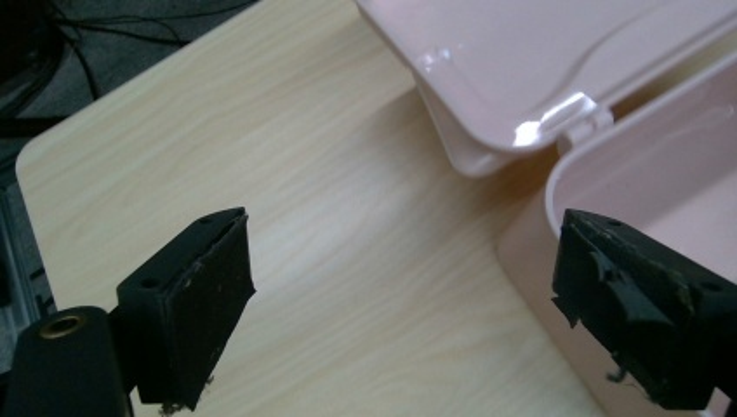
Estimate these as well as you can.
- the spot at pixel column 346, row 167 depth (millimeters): 299
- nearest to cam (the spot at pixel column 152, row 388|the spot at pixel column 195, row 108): spot at pixel column 152, row 388
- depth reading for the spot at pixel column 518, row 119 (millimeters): 185
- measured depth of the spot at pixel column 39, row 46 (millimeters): 1157
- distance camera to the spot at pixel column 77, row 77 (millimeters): 1177
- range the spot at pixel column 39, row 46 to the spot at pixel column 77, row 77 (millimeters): 135
